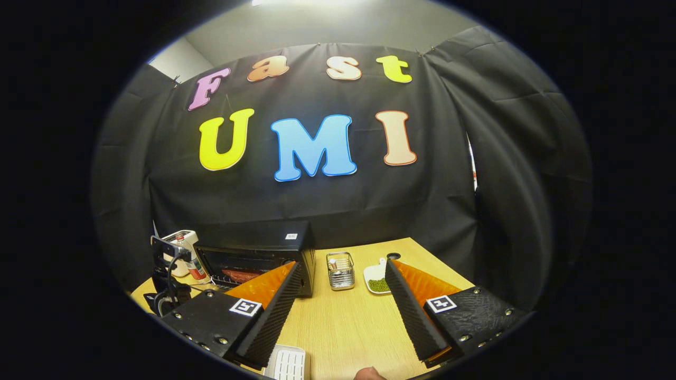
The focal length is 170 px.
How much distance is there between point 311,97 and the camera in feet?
2.150

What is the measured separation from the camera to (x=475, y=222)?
62.7 centimetres

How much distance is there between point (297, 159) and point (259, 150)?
0.599 feet

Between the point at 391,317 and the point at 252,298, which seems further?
the point at 391,317

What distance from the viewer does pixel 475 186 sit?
0.630m

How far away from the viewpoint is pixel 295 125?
25.70 inches

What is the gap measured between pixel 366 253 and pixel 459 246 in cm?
47.9

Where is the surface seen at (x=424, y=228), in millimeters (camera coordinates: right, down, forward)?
(394, 181, 700)

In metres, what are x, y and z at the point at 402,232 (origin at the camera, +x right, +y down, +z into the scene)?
(0.279, 0.196, 0.705)

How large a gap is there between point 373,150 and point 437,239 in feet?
1.815

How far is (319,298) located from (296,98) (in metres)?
0.876

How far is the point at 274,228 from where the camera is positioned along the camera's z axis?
1.600 ft

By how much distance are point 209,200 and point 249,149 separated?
0.343 meters

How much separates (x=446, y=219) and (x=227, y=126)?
45.37 inches

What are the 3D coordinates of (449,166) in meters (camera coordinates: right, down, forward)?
(0.510, -0.145, 0.663)

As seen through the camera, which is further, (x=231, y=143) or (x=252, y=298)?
(x=231, y=143)

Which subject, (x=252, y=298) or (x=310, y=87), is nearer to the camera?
(x=252, y=298)

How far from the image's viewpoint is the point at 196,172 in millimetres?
616

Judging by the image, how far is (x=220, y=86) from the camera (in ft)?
1.982

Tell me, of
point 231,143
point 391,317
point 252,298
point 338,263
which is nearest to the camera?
point 252,298

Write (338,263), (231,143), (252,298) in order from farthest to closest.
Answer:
(231,143) → (338,263) → (252,298)

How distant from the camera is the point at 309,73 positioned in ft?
2.137

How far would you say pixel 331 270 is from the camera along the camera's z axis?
16.89 inches
